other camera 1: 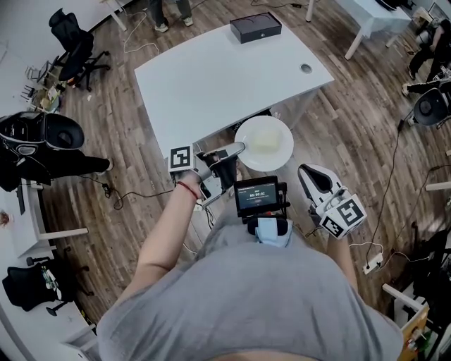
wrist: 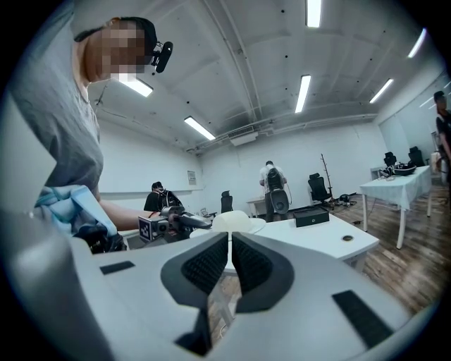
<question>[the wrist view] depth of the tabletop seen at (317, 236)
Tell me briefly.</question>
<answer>Relative to the camera, the tabletop seen at (317, 236) sits at a depth of 0.43 m.</answer>
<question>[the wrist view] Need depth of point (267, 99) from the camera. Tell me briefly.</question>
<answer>From where the picture was taken, point (267, 99) is about 2.49 m away.</answer>
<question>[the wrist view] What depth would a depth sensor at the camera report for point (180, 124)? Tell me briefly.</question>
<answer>From where the picture was taken, point (180, 124) is about 2.75 m away.</answer>
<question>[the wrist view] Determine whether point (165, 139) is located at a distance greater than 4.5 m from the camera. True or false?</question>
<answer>false</answer>
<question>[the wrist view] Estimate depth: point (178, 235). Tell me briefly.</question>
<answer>In camera coordinates, point (178, 235) has a depth of 0.23 m.</answer>
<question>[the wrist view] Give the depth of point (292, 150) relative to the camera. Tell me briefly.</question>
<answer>Along the camera's viewing axis, point (292, 150) is 3.19 m out.</answer>
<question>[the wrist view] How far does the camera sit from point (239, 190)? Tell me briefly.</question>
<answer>From where the picture was taken, point (239, 190) is about 3.75 m away.</answer>
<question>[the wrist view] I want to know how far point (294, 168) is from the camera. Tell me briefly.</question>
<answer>The estimated depth of point (294, 168) from the camera is 3.15 m.</answer>
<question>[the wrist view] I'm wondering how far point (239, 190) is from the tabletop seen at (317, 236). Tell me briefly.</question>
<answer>distance from the tabletop seen at (317, 236) to point (239, 190) is roughly 3.32 m</answer>
